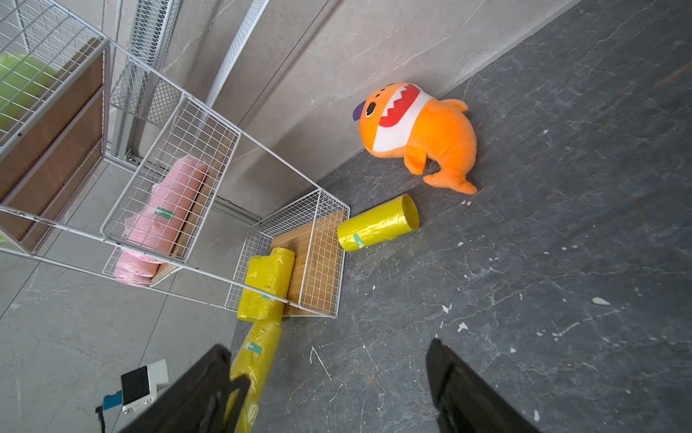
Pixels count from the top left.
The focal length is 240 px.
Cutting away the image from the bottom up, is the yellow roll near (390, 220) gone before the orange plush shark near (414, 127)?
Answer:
yes
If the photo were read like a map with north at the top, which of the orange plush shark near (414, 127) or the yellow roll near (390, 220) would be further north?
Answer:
the orange plush shark
